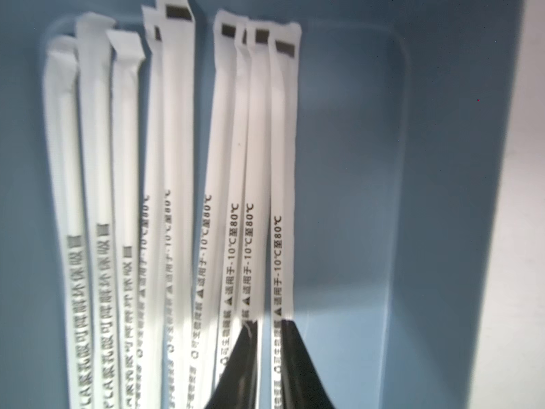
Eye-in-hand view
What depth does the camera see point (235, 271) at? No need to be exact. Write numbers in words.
eleven centimetres
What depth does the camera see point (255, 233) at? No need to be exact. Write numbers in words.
eleven centimetres
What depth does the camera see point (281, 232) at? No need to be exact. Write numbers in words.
eleven centimetres
